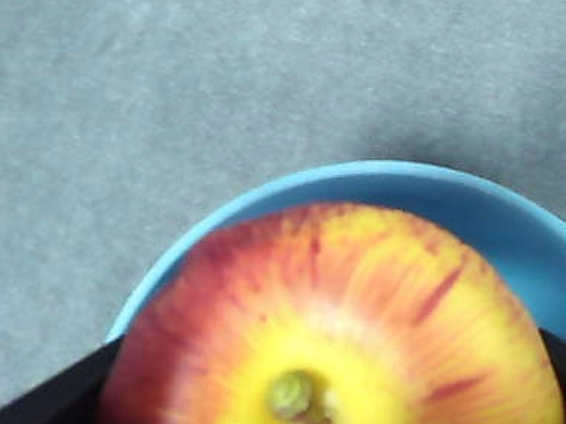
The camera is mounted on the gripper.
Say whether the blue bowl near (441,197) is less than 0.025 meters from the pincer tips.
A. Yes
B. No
B

